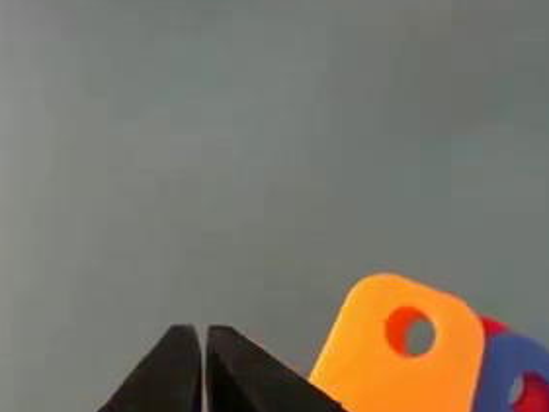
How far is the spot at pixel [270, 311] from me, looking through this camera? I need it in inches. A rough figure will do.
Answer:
approximately 8 inches
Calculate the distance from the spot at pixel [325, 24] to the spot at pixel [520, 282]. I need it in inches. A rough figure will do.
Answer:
approximately 4 inches
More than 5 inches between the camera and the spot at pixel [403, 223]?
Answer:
yep
